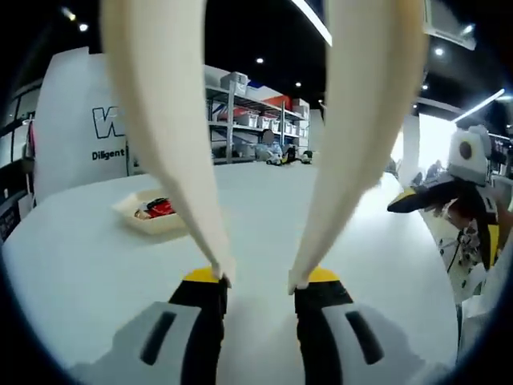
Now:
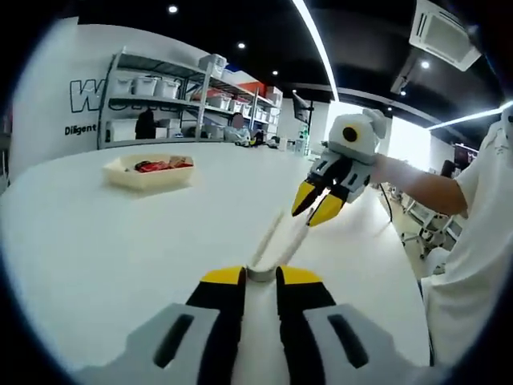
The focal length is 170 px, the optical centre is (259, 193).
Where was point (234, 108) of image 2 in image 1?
[263, 125]
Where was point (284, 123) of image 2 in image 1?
[315, 135]
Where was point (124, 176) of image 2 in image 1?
[133, 220]
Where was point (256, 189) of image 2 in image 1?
[286, 227]
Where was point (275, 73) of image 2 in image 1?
[298, 84]
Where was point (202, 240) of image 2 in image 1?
hidden
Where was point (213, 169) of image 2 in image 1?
[238, 200]
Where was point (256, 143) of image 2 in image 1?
[288, 160]
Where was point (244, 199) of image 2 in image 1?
[269, 244]
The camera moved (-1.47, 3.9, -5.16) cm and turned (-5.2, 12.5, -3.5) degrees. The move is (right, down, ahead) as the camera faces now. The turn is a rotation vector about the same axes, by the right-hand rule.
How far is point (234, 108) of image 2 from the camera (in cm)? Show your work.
Same point in image 1: (263, 125)
Lens distortion: too large to triangulate
Depth by eye ≈ 279.8 cm
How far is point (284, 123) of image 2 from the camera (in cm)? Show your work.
Same point in image 1: (315, 135)
Lens distortion: small
Corrected for the turn = (315, 135) rotated by (5.2, -12.5, 3.5) degrees = (281, 123)
Disparity in x = 281 - 284 = -3 px, too small to triangulate
Depth by eye ≈ 471.7 cm
